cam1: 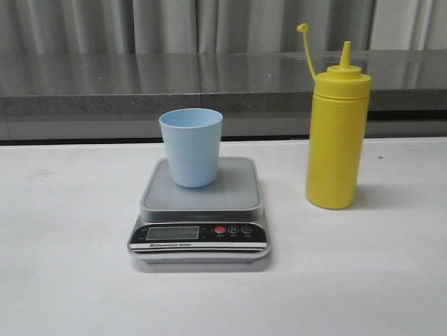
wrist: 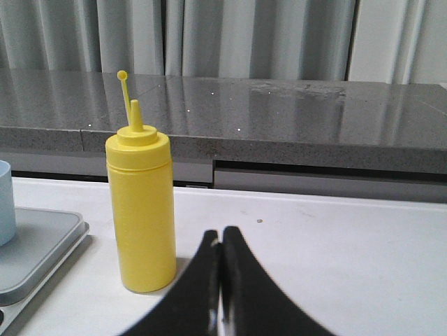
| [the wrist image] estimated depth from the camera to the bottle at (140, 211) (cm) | 32.1 |
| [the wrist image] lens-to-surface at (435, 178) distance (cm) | 55.8 |
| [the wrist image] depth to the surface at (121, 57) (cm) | 110.3 |
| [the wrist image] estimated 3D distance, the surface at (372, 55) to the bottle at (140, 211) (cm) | 95.6 |
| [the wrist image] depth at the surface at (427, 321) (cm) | 33.5 |
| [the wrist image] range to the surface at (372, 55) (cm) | 103.7 |
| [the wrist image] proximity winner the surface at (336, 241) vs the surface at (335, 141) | surface at (336, 241) |
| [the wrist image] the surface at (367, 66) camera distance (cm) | 105.2 |
